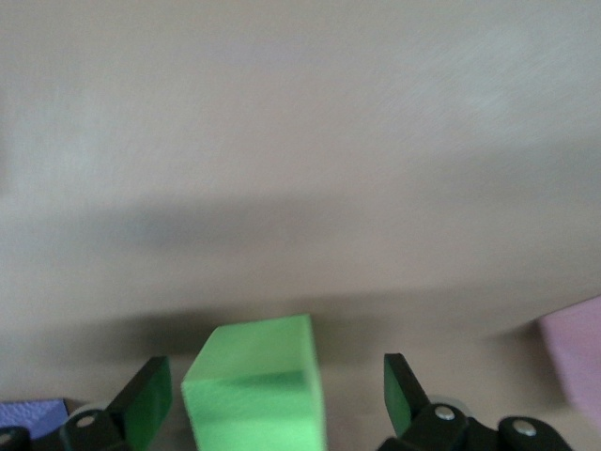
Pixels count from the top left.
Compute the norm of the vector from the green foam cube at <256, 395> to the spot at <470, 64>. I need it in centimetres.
~19.6 centimetres
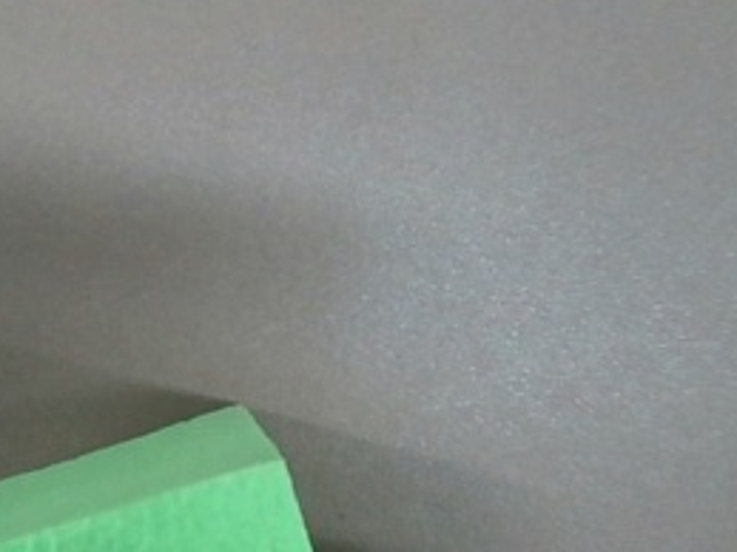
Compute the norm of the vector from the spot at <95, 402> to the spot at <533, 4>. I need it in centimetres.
~10.7 centimetres
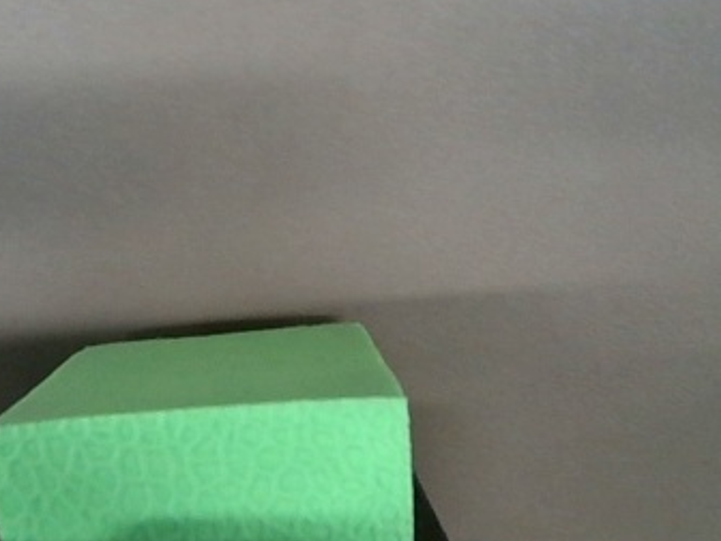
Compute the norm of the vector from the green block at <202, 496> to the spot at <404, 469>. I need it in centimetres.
~2.7 centimetres
